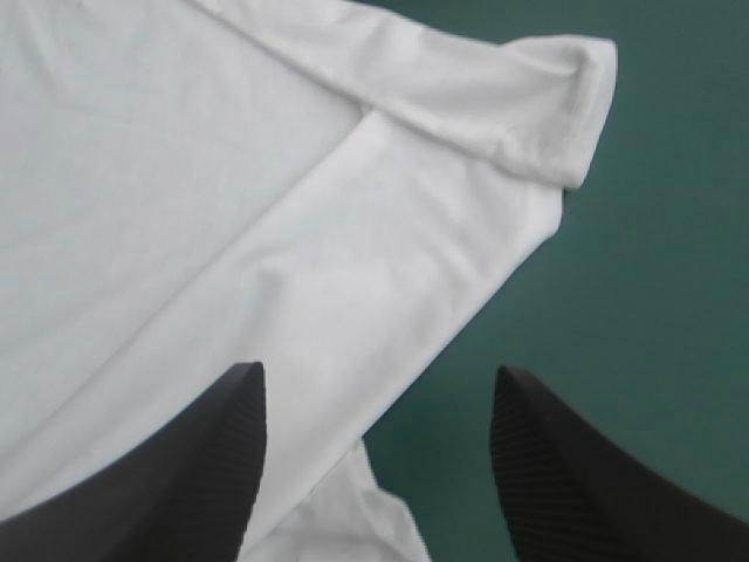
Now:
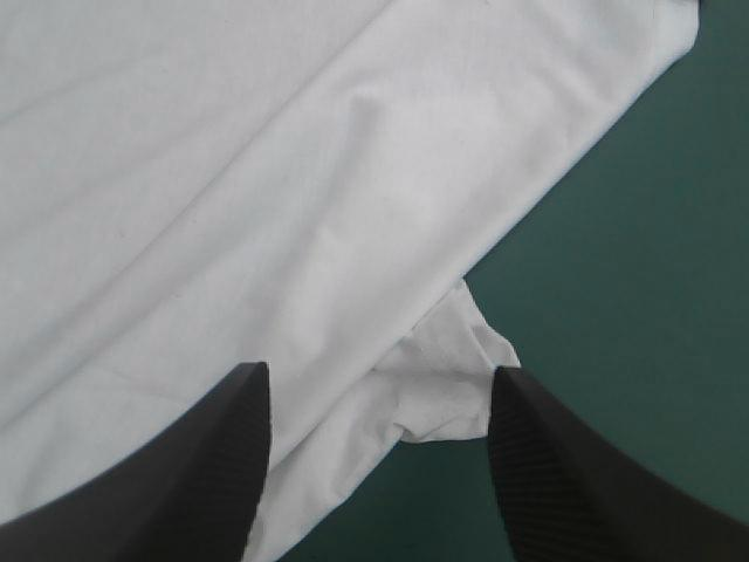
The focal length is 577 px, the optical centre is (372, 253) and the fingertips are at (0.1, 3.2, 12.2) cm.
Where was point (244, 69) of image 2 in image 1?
[158, 240]
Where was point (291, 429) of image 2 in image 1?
out of view
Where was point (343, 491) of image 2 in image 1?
out of view
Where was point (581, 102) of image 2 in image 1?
[462, 277]
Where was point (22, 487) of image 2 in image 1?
out of view
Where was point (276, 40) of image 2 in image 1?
[190, 214]
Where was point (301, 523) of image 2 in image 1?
out of view
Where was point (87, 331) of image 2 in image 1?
out of view
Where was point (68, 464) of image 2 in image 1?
out of view
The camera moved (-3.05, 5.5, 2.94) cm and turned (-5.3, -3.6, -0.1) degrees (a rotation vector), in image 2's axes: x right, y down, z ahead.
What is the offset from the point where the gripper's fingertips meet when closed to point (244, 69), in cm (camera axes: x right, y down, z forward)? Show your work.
Match in image 1: (158, 240)
Lens distortion: small
Corrected for the turn = (158, 240) rotated by (5.3, 3.6, 0.1) degrees = (197, 187)
Shift in y = 187 - 69 = 118 px
Pixels from centre = 187 - 253 = -66 px
Depth = (focal length * move down - pixels from centre * move ahead) / shift = (577 * 5.5 - (-66) * 2.94) / 118 = (3173.5 - (-194.04)) / 118 = 3367.54 / 118 = 28.5 cm
Right of the camera = (x - centre x) * depth / focal length = (244 - 372) * 28.5 / 577 = -6.3 cm
Down from the camera = (y - centre y) * depth / focal length = (69 - 253) * 28.5 / 577 = -9.1 cm
From the fingertips = (right, down, depth) - fingertips = (-6.3, -9.1, 28.5) - (0.1, 3.2, 12.2) = (-6.4, -12.3, 16.3) cm
Between the fingers? no
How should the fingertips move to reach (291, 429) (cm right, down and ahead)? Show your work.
Match in image 1: out of view, so can't triangulate
Estimated depth: about 25.9 cm
Right of the camera = (x - centre x) * depth / focal length = (291 - 372) * 25.9 / 577 = -3.6 cm
Down from the camera = (y - centre y) * depth / focal length = (429 - 253) * 25.9 / 577 = 7.9 cm
From the fingertips = (right, down, depth) - fingertips = (-3.6, 7.9, 25.9) - (0.1, 3.2, 12.2) = (-3.7, 4.7, 13.7) cm
Between the fingers? no
